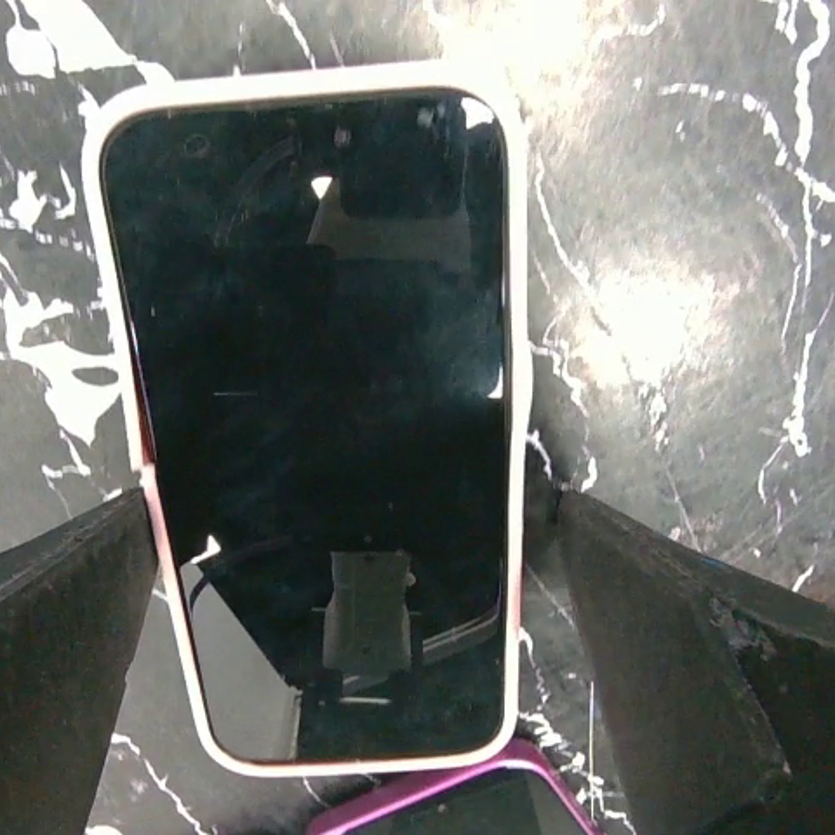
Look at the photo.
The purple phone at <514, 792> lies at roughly 170 mm from the camera.
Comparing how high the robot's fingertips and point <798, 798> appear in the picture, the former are higher.
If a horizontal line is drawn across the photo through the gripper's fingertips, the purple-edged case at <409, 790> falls below it.
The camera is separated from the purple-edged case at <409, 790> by 172 mm.
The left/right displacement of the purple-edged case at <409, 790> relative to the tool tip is 13 mm to the right.
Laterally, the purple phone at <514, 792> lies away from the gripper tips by 39 mm to the right.
